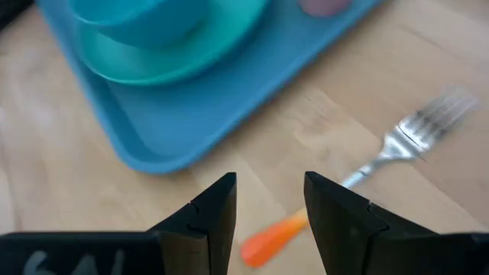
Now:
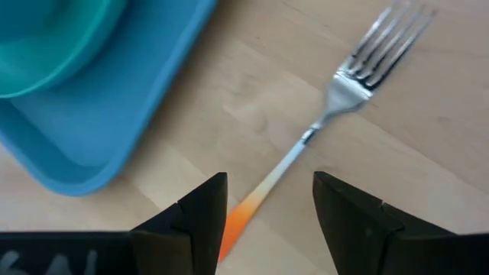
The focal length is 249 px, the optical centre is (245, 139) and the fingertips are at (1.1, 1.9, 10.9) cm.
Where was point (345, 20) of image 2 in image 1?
[407, 93]
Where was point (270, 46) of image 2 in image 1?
[342, 98]
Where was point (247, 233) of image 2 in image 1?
[288, 248]
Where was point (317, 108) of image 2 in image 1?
[374, 152]
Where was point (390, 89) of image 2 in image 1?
[440, 151]
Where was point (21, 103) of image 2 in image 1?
[120, 92]
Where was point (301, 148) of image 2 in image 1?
[356, 181]
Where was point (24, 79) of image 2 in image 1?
[136, 74]
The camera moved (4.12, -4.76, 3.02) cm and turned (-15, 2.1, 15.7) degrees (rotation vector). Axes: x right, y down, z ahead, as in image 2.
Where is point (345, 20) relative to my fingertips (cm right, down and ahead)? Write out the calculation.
Match in image 1: (407, 93)
Lens distortion: small
With the camera's turn undone = (407, 93) rotated by (15, -2.1, -15.7) degrees = (382, -24)
Disparity in y = -24 - 20 = -44 px
Pixels from centre = -24 - 139 = -163 px
Depth = (focal length × move down - pixels from centre × move ahead) / disparity = (249 × (-4.76) - (-163) × 3.02) / (-44) = (-1185.24 - (-492.26)) / (-44) = -692.98 / (-44) = 15.7 cm
Right of the camera ≈ 6.4 cm
Down from the camera ≈ -7.6 cm
From the fingertips = (right, down, depth) - fingertips = (6.4, -7.6, 15.7) - (1.1, 1.9, 10.9) = (5.3, -9.5, 4.8) cm
Would the fingertips close on that exact spot? no
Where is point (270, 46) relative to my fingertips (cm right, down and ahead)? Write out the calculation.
Match in image 1: (342, 98)
Lens distortion: small
With the camera's turn undone = (342, 98) rotated by (15, -2.1, -15.7) degrees = (315, 1)
Disparity in x = 315 - 270 = 45 px
Pixels from centre = 315 - 245 = 70 px
Depth = (focal length × move right - pixels from centre × move ahead) / disparity = (249 × 4.12 - 70 × 3.02) / 45 = (1025.88 - 211.4) / 45 = 814.48 / 45 = 18.1 cm
Right of the camera = (x - centre x) × depth / focal length = (270 - 245) × 18.1 / 249 = 1.8 cm
Down from the camera = (y - centre y) × depth / focal length = (46 - 139) × 18.1 / 249 = -6.8 cm
From the fingertips = (right, down, depth) - fingertips = (1.8, -6.8, 18.1) - (1.1, 1.9, 10.9) = (0.7, -8.7, 7.2) cm
Would the fingertips close on that exact spot? no
